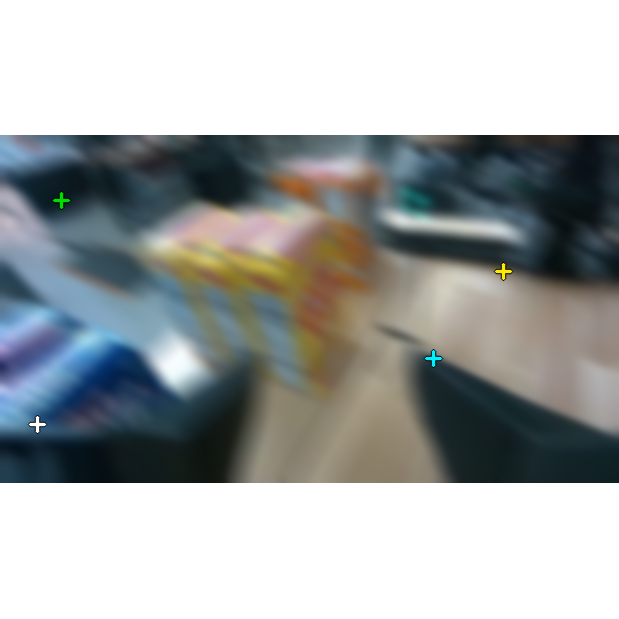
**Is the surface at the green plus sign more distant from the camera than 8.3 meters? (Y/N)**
N

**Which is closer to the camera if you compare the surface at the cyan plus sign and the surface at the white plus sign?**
The surface at the cyan plus sign

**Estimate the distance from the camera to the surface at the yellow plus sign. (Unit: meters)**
0.6 meters

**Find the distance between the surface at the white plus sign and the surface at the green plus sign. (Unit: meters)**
4.8 meters

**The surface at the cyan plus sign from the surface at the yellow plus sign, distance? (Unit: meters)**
0.6 meters

